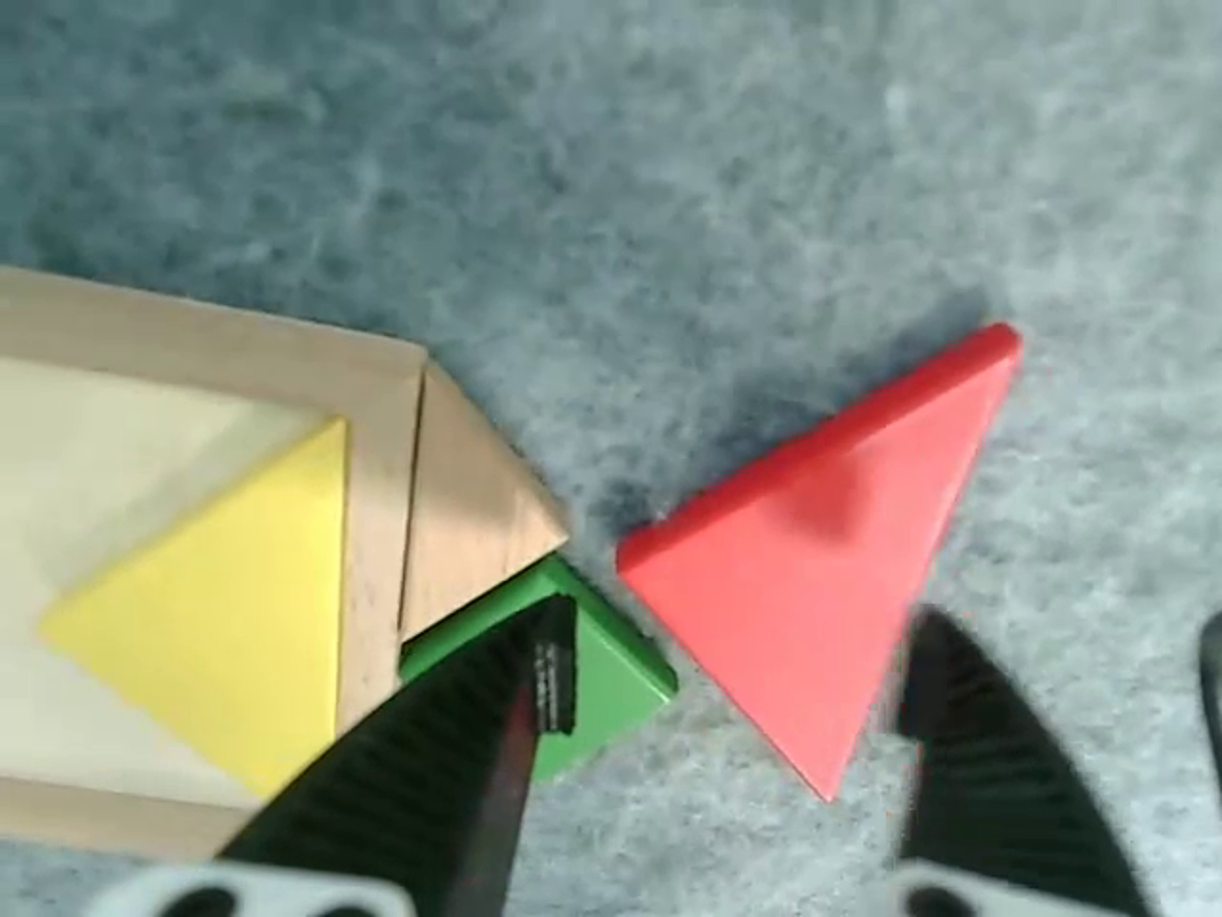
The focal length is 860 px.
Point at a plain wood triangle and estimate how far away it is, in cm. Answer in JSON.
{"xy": [485, 520], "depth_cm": 13.3}
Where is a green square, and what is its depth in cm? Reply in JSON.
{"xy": [625, 679], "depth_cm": 14.9}
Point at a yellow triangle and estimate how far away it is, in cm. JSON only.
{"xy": [210, 629], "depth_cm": 14.4}
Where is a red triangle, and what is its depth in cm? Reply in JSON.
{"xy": [787, 574], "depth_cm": 13.7}
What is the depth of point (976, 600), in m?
0.149
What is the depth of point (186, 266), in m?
0.121
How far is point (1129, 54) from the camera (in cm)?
10.6
